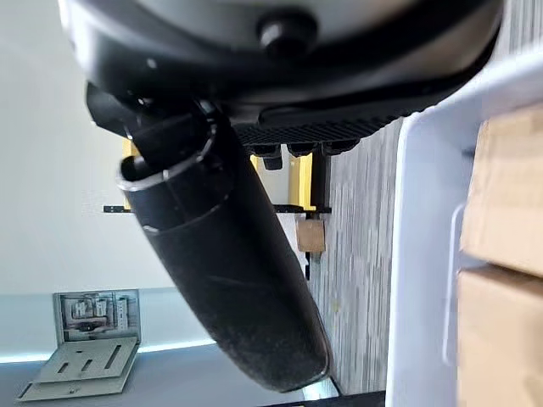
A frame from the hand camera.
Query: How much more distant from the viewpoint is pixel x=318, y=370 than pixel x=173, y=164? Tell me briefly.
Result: Approximately 1.6 inches.
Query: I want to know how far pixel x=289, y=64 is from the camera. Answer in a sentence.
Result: It's about 2.0 inches away.
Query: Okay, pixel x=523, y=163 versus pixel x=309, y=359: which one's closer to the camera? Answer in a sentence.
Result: Pixel x=309, y=359 is closer.
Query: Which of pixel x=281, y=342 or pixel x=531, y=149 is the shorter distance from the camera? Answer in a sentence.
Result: Pretty sure it's pixel x=281, y=342.
